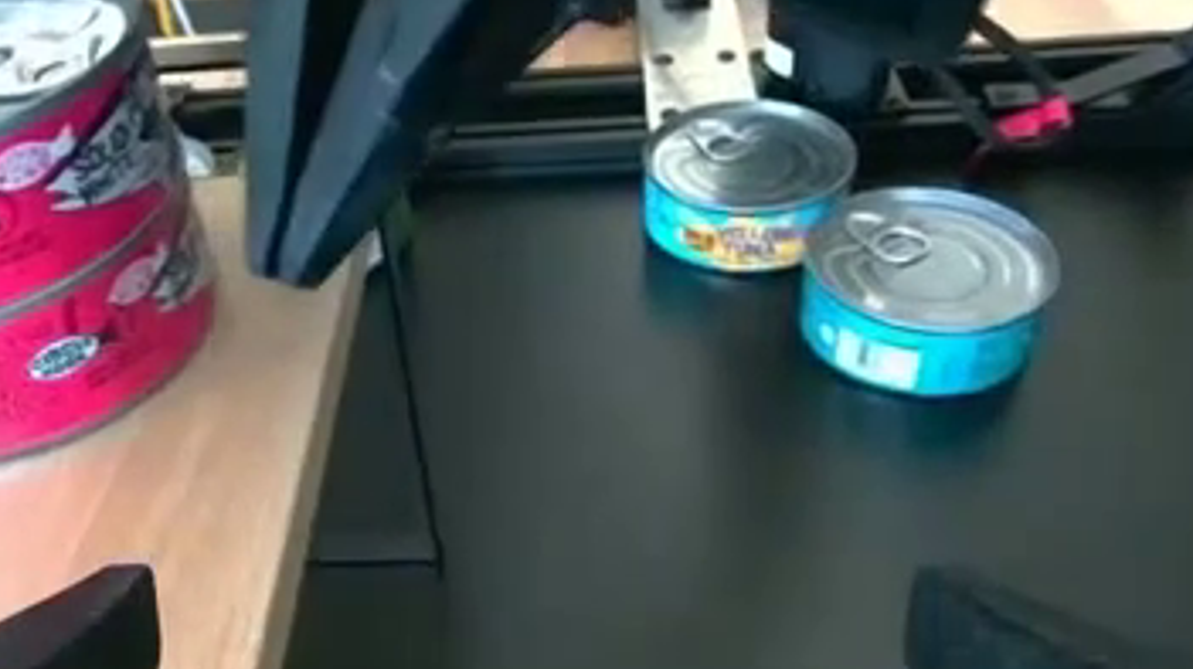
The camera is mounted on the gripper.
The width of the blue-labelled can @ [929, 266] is 7.6 cm.
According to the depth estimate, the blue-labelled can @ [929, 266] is 38.9 cm from the camera.
